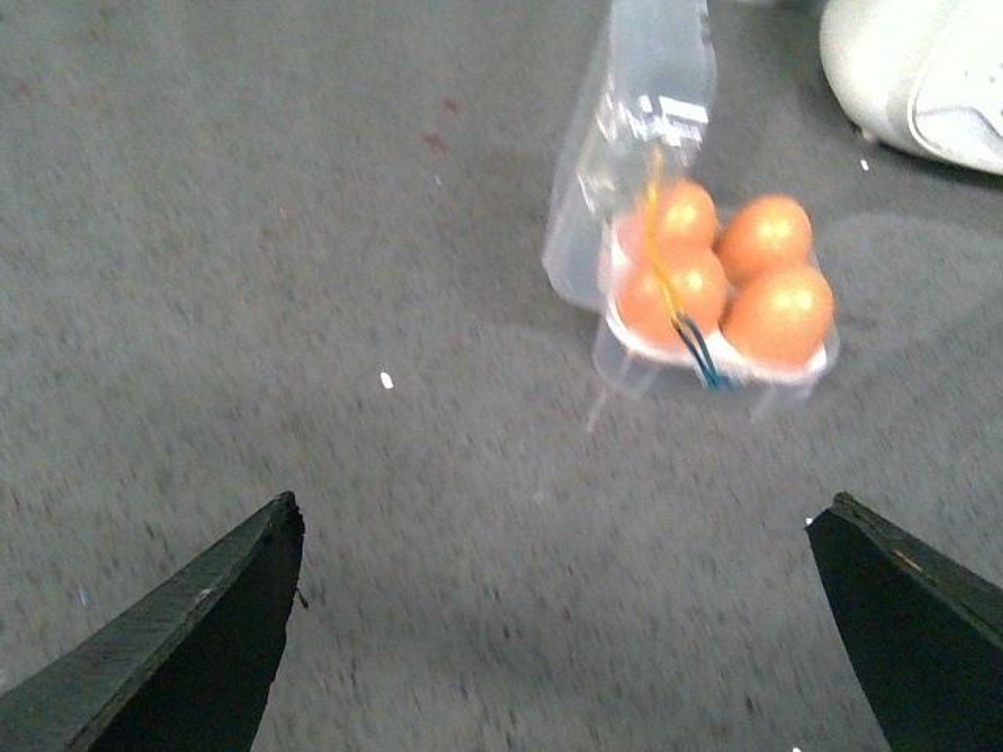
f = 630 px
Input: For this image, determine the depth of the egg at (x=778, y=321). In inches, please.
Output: around 9.8 in
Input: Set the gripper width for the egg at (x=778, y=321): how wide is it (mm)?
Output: around 38 mm
